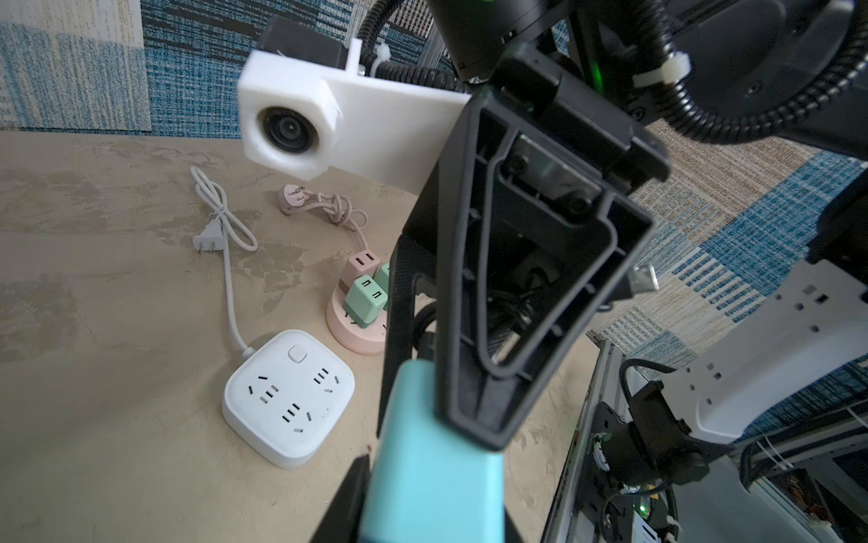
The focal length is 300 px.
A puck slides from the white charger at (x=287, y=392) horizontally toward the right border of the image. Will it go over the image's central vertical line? Yes.
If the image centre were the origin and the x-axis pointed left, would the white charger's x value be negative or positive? Positive.
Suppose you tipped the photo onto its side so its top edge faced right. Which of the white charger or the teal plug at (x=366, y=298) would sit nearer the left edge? The white charger.
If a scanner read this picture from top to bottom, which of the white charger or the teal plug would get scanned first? The teal plug.
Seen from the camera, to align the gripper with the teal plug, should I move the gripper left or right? Left.
